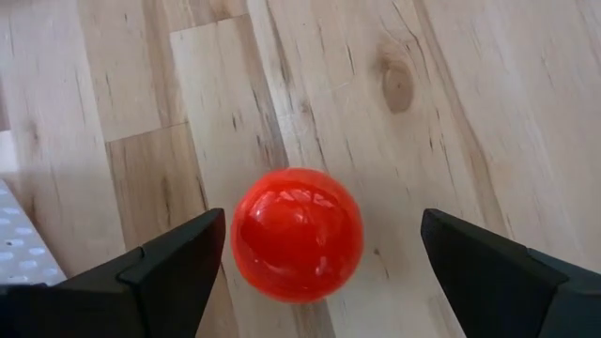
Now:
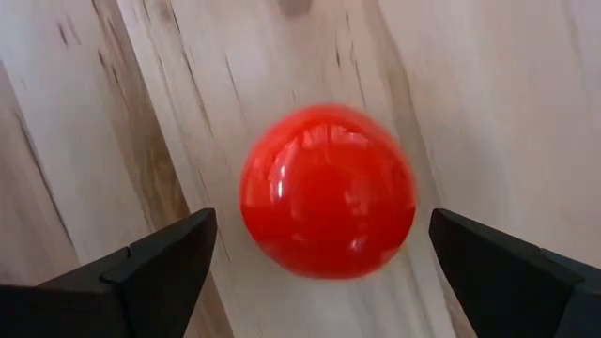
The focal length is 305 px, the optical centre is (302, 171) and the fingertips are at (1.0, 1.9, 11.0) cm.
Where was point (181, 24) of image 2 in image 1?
[316, 118]
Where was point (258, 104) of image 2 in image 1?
[369, 176]
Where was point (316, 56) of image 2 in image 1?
[414, 141]
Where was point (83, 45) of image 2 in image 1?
[246, 131]
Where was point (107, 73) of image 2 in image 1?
[261, 150]
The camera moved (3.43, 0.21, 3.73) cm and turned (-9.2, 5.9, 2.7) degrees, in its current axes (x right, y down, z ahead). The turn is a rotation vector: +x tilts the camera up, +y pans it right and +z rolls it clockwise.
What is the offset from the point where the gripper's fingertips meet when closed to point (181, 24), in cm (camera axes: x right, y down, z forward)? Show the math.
Same point in image 1: (316, 118)
Lens distortion: small
Corrected for the turn = (316, 118) rotated by (9.2, -5.9, -2.7) degrees = (281, 66)
Parallax in x = 281 - 181 = 100 px
Pixels from centre = 281 - 302 = -21 px
Depth = (focal length * move right - pixels from centre * move ahead) / parallax = (305 * 3.43 - (-21) * 3.73) / 100 = (1046.15 - (-78.33)) / 100 = 1124.48 / 100 = 11.2 cm
Right of the camera = (x - centre x) * depth / focal length = (181 - 302) * 11.2 / 305 = -4.4 cm
Down from the camera = (y - centre y) * depth / focal length = (24 - 171) * 11.2 / 305 = -5.4 cm
From the fingertips = (right, down, depth) - fingertips = (-4.4, -5.4, 11.2) - (1.0, 1.9, 11.0) = (-5.4, -7.3, 0.2) cm
Would closing now pinch that exact spot? no
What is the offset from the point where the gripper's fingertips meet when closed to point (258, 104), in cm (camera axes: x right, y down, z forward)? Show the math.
Same point in image 1: (369, 176)
Lens distortion: small
Corrected for the turn = (369, 176) rotated by (9.2, -5.9, -2.7) degrees = (336, 125)
Parallax in x = 336 - 258 = 78 px
Pixels from centre = 336 - 302 = 34 px
Depth = (focal length * move right - pixels from centre * move ahead) / parallax = (305 * 3.43 - 34 * 3.73) / 78 = (1046.15 - 126.82) / 78 = 919.33 / 78 = 11.8 cm
Right of the camera = (x - centre x) * depth / focal length = (258 - 302) * 11.8 / 305 = -1.7 cm
Down from the camera = (y - centre y) * depth / focal length = (104 - 171) * 11.8 / 305 = -2.6 cm
From the fingertips = (right, down, depth) - fingertips = (-1.7, -2.6, 11.8) - (1.0, 1.9, 11.0) = (-2.7, -4.5, 0.8) cm
Would closing now pinch that exact spot? no
